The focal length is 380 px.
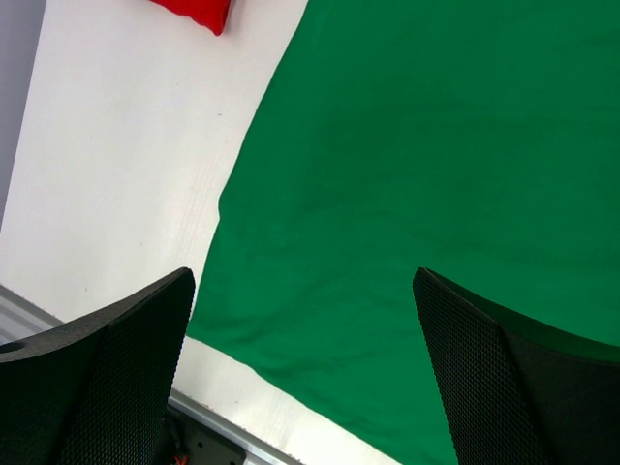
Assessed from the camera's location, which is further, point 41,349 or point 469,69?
point 469,69

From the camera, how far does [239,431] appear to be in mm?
398

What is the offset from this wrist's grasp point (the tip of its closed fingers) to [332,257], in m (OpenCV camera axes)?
(0.023, 0.002, 0.194)

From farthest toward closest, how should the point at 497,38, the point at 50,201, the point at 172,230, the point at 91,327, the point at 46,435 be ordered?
the point at 50,201, the point at 172,230, the point at 497,38, the point at 91,327, the point at 46,435

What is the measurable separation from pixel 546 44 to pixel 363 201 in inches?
7.08

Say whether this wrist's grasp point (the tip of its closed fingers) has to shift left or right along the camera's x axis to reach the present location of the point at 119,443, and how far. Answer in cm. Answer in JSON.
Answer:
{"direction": "left", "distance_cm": 4.4}

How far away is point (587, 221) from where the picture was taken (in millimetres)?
286

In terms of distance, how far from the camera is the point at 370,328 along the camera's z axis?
34.2 centimetres

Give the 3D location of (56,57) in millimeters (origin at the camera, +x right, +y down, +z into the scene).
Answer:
(-271, -189, 401)

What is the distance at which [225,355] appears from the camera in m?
0.389

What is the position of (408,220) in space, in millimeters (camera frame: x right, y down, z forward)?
(83, -12, 323)

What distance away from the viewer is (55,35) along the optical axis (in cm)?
39.7

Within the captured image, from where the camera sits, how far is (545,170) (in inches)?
11.43

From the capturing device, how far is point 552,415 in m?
0.069

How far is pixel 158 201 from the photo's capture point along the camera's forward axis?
0.388 metres

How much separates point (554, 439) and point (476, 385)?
0.098 ft

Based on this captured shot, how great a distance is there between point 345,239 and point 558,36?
0.223m

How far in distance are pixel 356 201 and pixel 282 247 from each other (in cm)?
8.1

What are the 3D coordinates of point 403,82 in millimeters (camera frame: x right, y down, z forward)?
(76, -124, 310)

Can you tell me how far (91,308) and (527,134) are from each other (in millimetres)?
468

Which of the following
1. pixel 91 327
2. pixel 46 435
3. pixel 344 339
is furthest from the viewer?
pixel 344 339

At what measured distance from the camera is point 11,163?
0.444 meters

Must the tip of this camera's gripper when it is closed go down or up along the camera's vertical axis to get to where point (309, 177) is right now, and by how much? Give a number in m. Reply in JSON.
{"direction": "up", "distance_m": 0.069}

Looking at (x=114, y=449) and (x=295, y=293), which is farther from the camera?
(x=295, y=293)

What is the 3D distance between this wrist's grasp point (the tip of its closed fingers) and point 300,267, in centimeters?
20.3

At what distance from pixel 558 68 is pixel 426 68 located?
95mm

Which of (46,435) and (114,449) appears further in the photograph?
(114,449)
